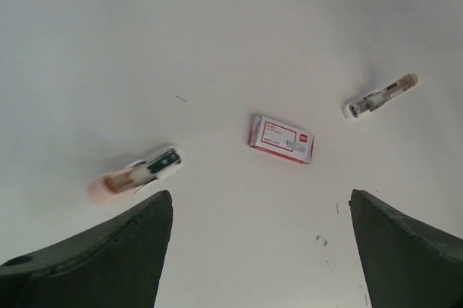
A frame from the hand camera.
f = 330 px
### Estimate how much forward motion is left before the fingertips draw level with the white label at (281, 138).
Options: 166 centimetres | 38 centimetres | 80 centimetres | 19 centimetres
19 centimetres

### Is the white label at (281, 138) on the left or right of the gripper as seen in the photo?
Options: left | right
right

